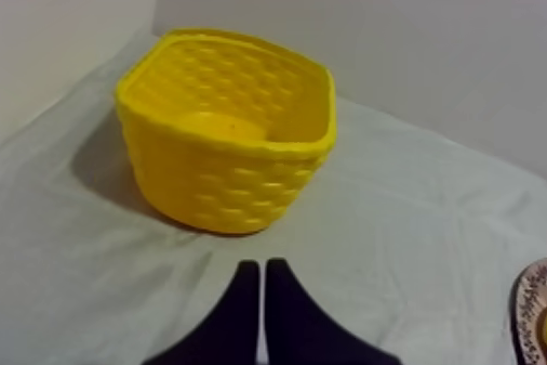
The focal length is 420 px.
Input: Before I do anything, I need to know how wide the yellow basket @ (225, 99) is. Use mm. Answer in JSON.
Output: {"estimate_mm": 178}
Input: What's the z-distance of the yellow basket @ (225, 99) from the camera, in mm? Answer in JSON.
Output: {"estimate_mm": 523}
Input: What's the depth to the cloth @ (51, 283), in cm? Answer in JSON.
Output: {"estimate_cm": 30.5}
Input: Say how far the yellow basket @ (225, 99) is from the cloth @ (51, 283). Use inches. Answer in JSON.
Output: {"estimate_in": 12.5}
